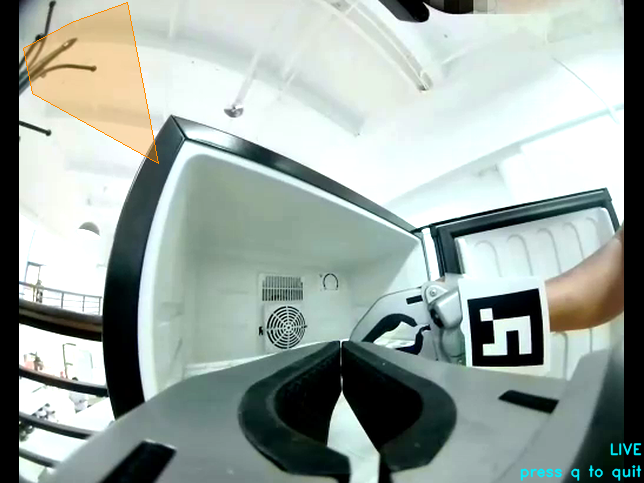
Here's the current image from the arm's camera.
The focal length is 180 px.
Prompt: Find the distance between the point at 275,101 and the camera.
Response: 234.7 cm.

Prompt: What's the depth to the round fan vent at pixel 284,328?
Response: 32.0 cm.

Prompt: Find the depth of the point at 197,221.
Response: 20.3 cm.

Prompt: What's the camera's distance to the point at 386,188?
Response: 242.4 cm.

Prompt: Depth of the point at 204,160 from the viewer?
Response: 13.4 cm.

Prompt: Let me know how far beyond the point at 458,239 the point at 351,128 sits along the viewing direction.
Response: 256.5 cm.

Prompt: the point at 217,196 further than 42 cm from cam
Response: No.

